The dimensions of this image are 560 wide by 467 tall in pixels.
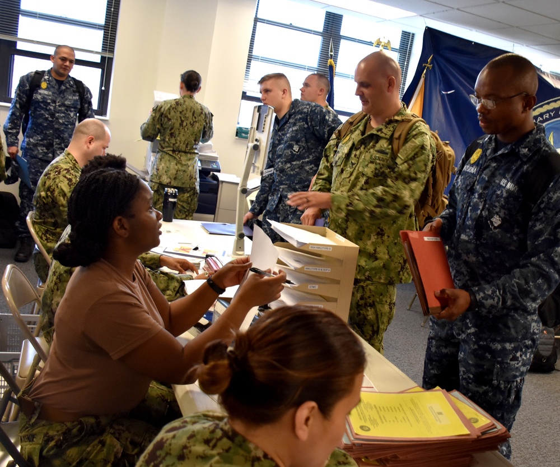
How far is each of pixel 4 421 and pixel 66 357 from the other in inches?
31.2

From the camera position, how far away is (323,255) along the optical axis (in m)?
1.63

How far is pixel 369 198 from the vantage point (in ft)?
6.23

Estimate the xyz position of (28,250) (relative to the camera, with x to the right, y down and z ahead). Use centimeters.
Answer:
(-219, 15, 444)

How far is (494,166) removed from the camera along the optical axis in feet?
5.39

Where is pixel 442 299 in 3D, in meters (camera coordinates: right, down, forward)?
(0.50, 0.20, 1.55)

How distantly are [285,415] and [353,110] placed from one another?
22.5 ft

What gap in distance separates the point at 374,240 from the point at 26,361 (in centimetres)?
140

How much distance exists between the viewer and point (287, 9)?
6.50 metres

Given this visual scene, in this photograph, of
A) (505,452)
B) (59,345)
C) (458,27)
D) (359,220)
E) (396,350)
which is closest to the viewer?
(59,345)

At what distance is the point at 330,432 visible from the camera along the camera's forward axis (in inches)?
31.4

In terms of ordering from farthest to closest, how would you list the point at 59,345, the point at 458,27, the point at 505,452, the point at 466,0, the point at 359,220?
the point at 458,27, the point at 466,0, the point at 359,220, the point at 505,452, the point at 59,345

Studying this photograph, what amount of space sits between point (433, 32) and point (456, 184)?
3.45 meters

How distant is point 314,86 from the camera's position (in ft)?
13.9

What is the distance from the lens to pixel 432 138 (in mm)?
2010

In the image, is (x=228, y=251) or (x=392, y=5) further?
(x=392, y=5)

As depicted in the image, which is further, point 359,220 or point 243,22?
point 243,22

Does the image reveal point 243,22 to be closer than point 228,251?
No

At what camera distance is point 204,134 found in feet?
14.6

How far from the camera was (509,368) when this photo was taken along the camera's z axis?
160 cm

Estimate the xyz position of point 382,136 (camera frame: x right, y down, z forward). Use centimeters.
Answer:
(40, -38, 202)

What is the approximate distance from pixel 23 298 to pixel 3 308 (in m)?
1.72

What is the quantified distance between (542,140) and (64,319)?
4.75 ft
